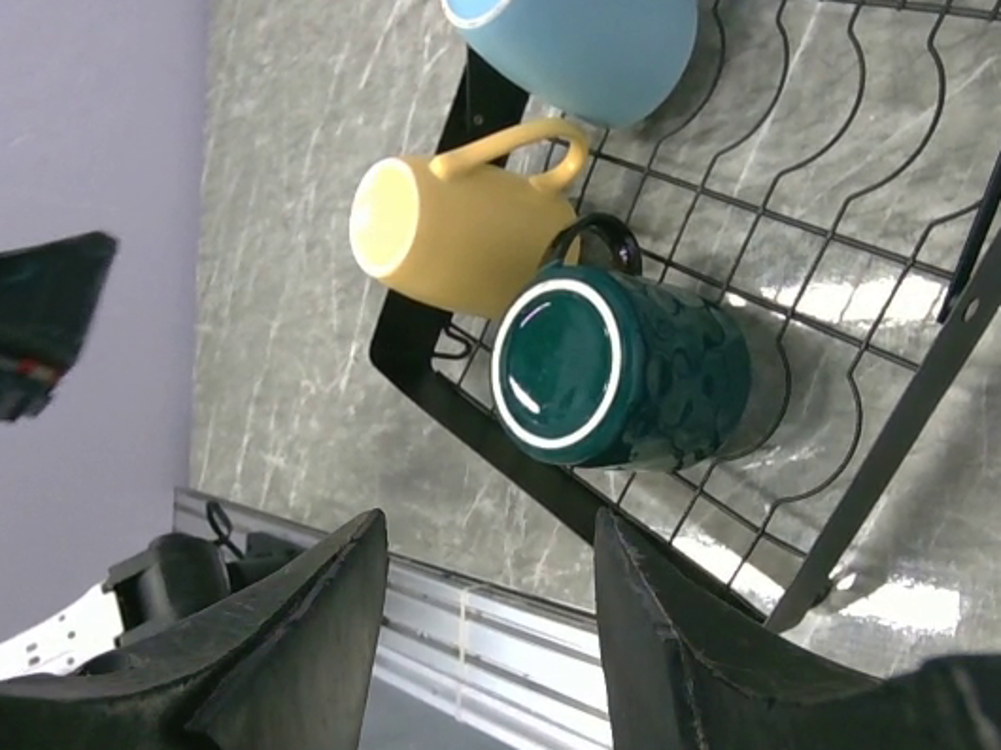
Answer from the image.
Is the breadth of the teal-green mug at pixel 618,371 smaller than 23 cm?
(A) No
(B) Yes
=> B
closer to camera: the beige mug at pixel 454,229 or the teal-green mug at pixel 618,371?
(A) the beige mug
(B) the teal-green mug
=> B
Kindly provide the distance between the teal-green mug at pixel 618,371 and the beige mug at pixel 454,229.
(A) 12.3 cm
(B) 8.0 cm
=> A
